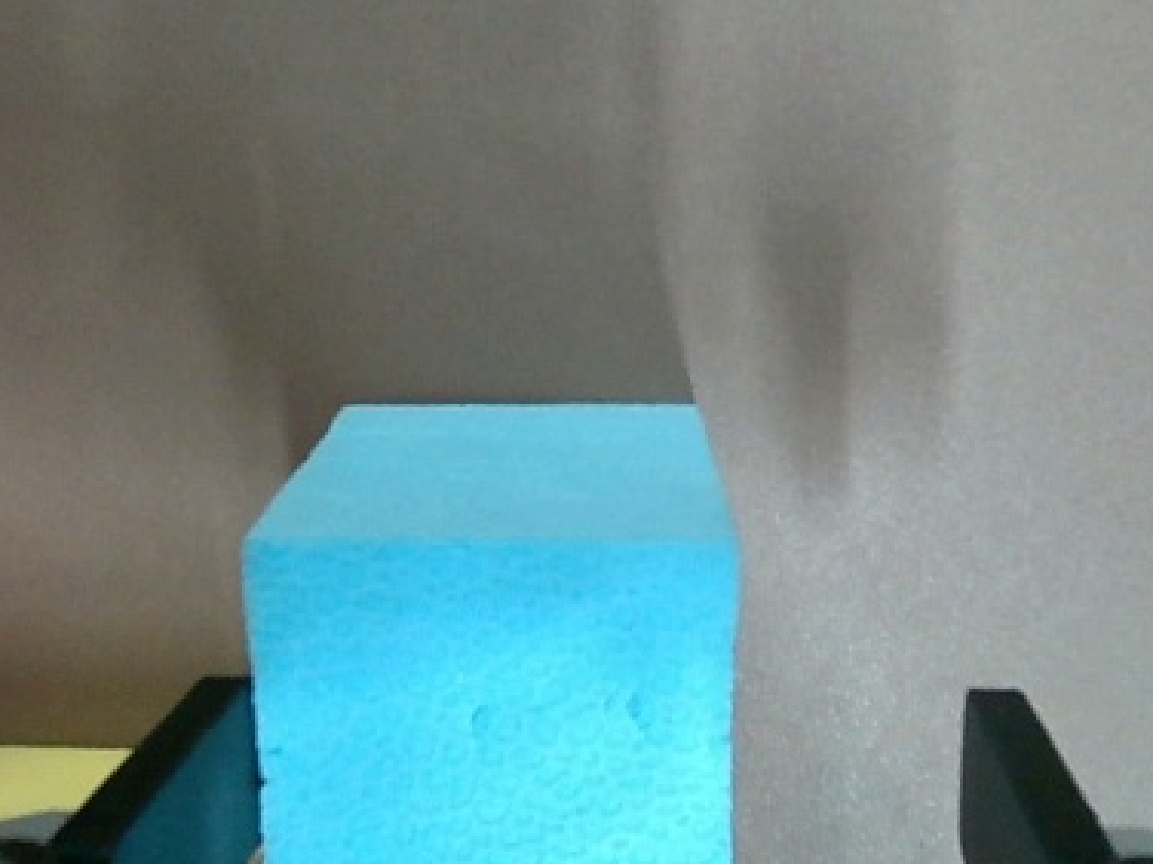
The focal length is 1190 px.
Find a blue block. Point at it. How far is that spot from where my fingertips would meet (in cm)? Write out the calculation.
Where the fingertips would meet: pixel (615, 750), depth ≈ 16.4 cm
Blue block: pixel (492, 586), depth ≈ 13.5 cm
Forward = object depth - fingertip depth = 13.5 - 16.4 = -2.9 cm
Right of the fingertips ≈ -1.2 cm
Down from the fingertips ≈ -3.0 cm
Total distance = sqrt(forward^2 + right^2 + down^2) = sqrt((-2.9)^2 + (-1.2)^2 + (-3.0)^2) = 4.3 cm
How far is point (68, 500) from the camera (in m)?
0.201
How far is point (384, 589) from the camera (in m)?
0.134
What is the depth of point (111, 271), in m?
0.194
